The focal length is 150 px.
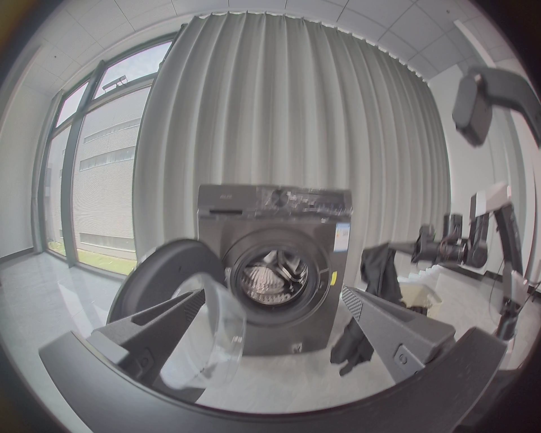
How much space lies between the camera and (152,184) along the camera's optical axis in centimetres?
82.1

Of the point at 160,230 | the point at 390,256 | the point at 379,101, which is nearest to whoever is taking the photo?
the point at 390,256

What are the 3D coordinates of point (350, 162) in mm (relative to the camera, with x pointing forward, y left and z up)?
(1022, -625, 423)

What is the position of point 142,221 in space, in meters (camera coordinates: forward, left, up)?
(0.817, 0.888, -0.035)

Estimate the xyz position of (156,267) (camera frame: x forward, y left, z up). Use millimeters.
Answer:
(194, 186, -83)

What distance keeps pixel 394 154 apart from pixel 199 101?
160.0 cm

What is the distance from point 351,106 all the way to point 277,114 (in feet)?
2.175

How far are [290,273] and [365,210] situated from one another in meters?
0.727

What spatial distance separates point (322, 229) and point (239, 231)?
30.1cm

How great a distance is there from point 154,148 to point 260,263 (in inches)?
40.12

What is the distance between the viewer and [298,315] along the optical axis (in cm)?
56.1

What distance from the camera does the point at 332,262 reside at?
21.35 inches

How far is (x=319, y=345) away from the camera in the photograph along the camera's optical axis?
58.4 cm

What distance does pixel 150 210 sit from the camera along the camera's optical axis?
83.7cm

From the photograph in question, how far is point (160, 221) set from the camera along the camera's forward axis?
0.821m

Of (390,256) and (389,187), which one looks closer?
(390,256)

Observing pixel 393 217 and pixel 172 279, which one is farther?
pixel 393 217

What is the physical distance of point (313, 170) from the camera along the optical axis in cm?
92.5

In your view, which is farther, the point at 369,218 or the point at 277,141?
the point at 369,218

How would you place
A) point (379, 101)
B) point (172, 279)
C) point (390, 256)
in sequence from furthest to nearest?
point (379, 101) → point (390, 256) → point (172, 279)

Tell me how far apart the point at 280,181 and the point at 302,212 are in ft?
1.651

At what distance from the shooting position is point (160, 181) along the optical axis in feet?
2.624

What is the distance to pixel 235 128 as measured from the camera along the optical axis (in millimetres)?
853
